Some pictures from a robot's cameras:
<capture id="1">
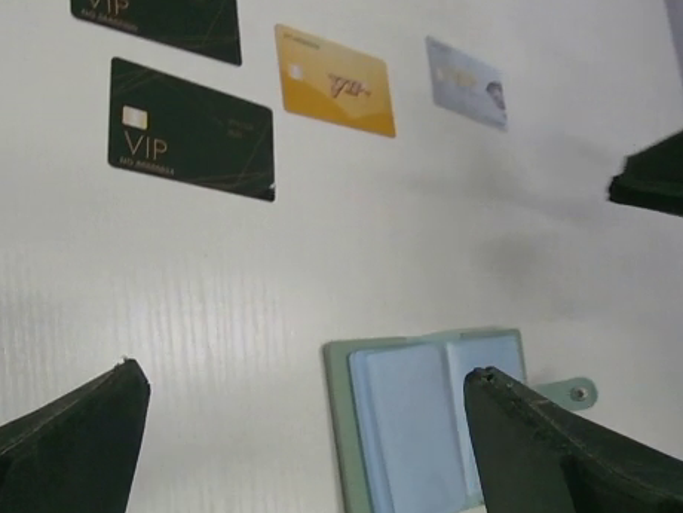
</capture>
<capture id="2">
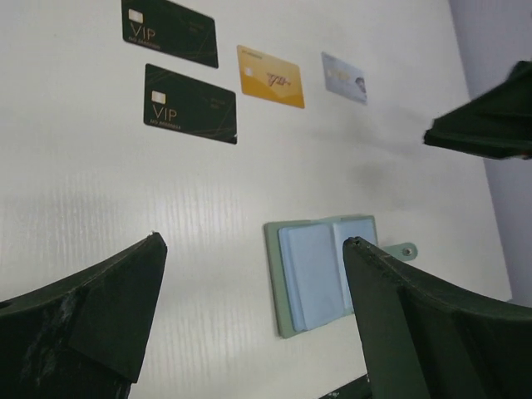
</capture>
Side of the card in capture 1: left.
